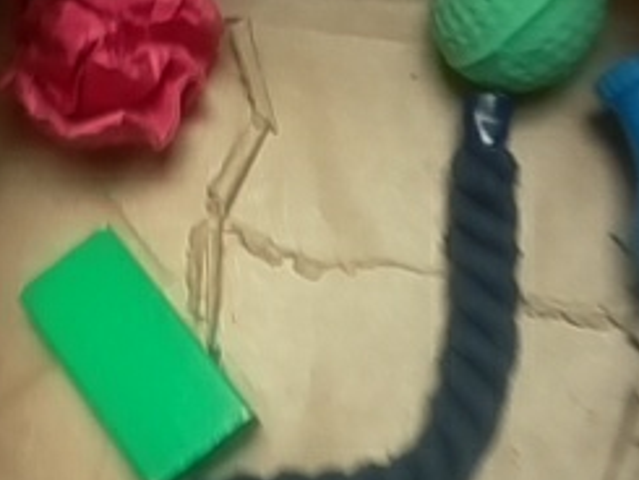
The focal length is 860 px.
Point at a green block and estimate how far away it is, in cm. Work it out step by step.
Pixel: (136, 358)
Edge pixels: (63, 256), (207, 461)
Span in pixels = √((207 - 63)² + (461 - 256)²) = 251 px
Real span ≈ 6.0 cm
Distance from the camera = focal length × real span / span in pixels = 860 × 6.0 / 251 = 20.6 cm
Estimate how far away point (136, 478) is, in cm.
20.9
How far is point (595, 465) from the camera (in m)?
0.200
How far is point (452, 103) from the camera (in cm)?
22.2
